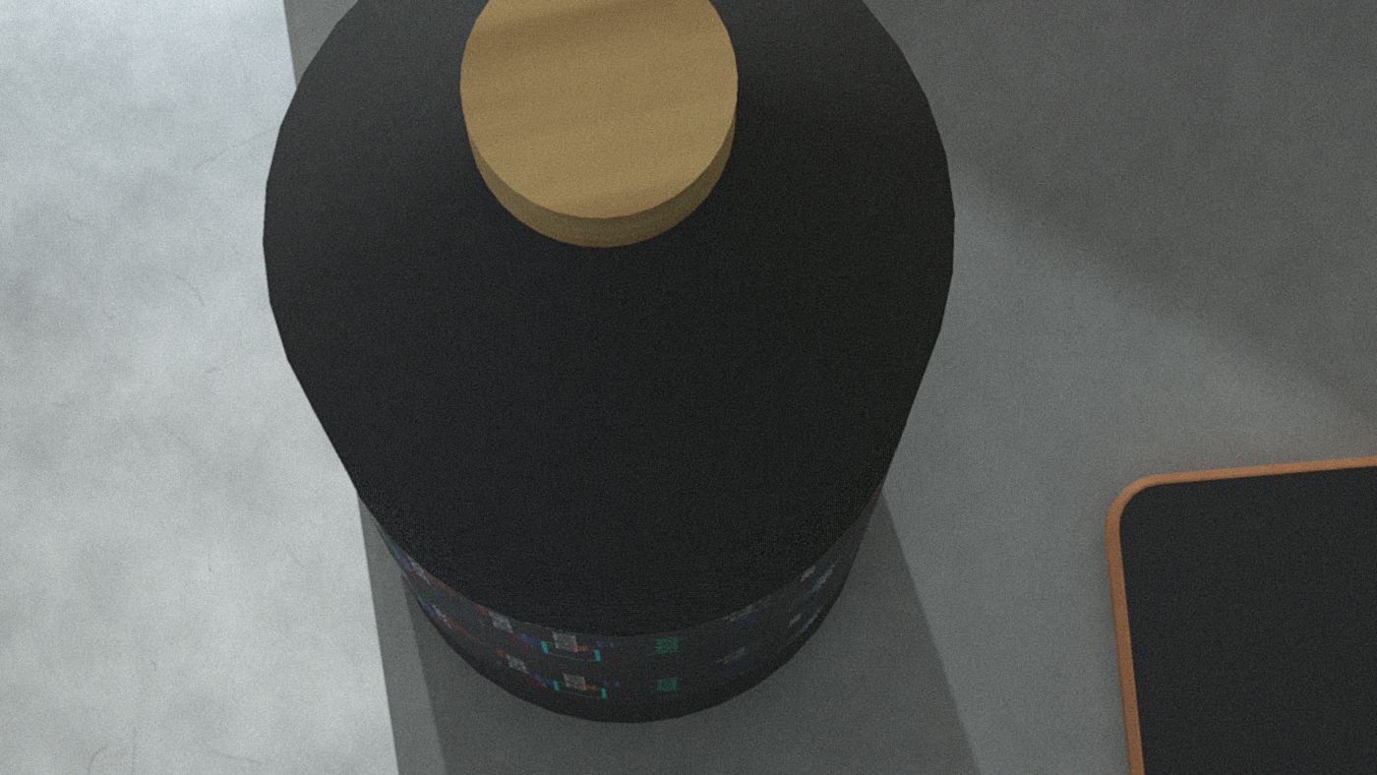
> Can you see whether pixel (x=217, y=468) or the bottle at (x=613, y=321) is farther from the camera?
pixel (x=217, y=468)
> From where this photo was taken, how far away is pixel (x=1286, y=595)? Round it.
roughly 74 cm
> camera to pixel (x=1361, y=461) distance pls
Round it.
roughly 74 cm
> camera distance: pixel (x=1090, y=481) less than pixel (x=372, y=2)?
no
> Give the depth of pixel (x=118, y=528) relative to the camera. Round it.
roughly 150 cm
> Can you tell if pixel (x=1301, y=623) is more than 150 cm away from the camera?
no
